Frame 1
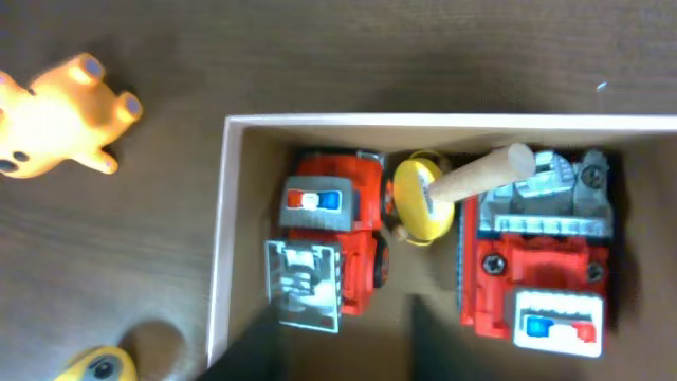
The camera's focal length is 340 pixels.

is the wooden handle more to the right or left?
right
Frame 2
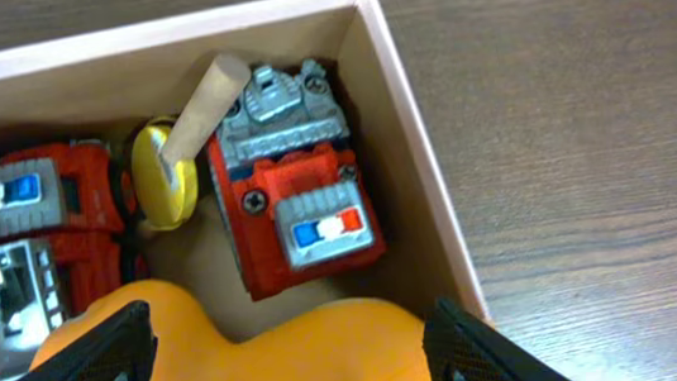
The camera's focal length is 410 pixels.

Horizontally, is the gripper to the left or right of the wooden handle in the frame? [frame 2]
right
